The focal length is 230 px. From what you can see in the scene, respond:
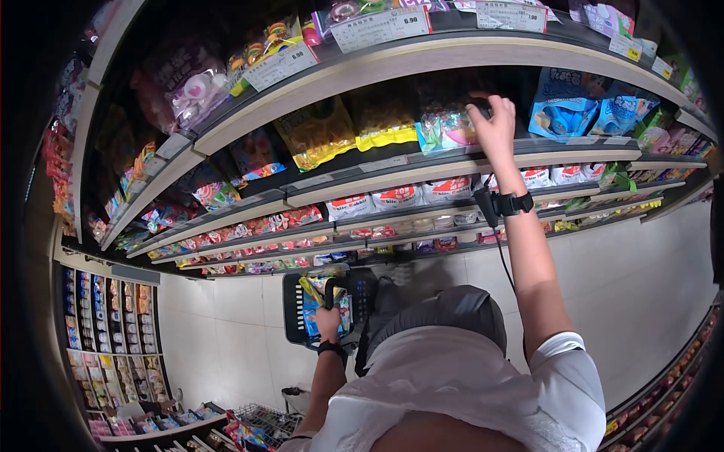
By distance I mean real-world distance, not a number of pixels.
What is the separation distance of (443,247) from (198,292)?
241.8cm

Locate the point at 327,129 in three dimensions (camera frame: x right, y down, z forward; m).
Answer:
(-0.106, -0.223, 0.467)

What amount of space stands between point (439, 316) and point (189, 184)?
29.42 inches

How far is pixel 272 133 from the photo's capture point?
0.52 metres

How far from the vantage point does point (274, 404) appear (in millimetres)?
1415

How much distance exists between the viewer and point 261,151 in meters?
0.50

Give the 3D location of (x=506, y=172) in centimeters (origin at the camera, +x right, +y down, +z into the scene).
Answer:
(20.4, -9.1, 31.2)

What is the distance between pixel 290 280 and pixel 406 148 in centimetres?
94.2

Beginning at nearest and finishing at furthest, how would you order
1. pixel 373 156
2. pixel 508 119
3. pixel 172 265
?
1. pixel 508 119
2. pixel 373 156
3. pixel 172 265

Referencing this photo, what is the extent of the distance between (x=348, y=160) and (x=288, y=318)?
0.91 meters

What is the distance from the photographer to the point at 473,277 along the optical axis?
1.29m

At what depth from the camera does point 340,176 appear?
0.48m

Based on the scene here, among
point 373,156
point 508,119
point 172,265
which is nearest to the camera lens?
point 508,119

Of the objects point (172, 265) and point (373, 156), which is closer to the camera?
point (373, 156)

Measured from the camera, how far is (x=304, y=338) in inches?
44.44

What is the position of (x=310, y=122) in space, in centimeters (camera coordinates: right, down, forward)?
(-14.4, -24.0, 45.9)

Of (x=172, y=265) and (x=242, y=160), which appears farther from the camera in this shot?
(x=172, y=265)

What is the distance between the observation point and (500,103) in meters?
0.29

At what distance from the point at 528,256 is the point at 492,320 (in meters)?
0.18

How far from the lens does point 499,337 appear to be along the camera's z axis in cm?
38.3

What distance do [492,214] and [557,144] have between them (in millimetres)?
241

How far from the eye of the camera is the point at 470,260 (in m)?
1.31
